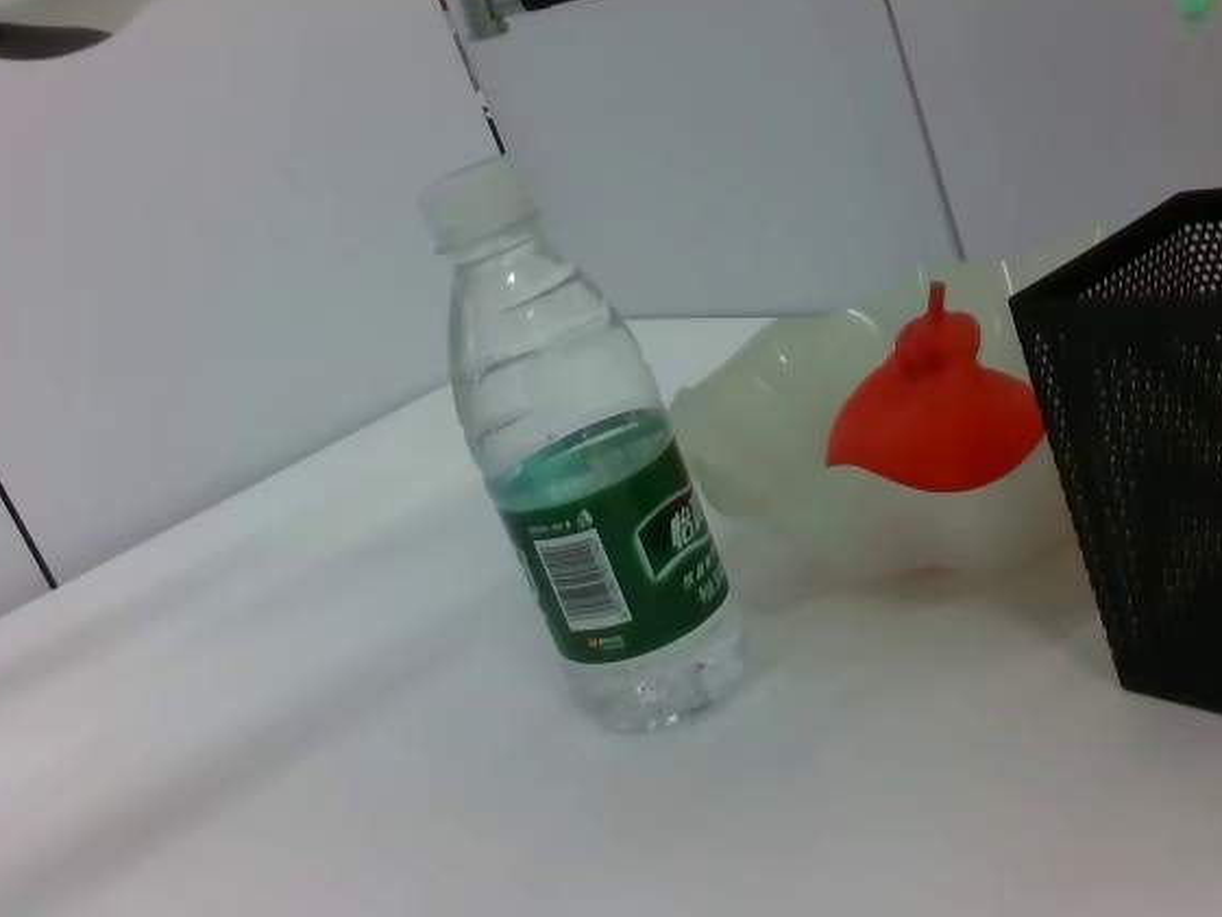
In this image, is the bottle narrower than 3 cm?
A: Yes B: No
B
What's the end-to-end length of the bottle?
A: 17.8 cm B: 4.4 cm C: 8.9 cm D: 35.8 cm
A
How far from the bottle located at (584,504) is the plate located at (778,438)?
A: 10.0 cm B: 24.9 cm C: 15.8 cm
C
Not the pixel distance, the real one: how far is the pen holder located at (1192,462) from the orange located at (935,406)?
A: 14.0 cm B: 7.3 cm
A
Which sits in front relative to the camera, the bottle or the pen holder?
A: the bottle B: the pen holder
B
